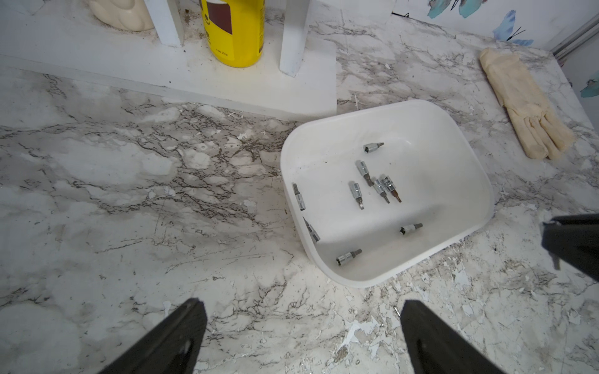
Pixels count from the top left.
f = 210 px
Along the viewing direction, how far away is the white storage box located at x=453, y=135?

~11.1 in

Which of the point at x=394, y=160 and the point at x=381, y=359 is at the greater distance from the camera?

the point at x=394, y=160

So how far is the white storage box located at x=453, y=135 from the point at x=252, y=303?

~12.5 in

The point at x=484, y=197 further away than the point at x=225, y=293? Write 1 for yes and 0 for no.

1

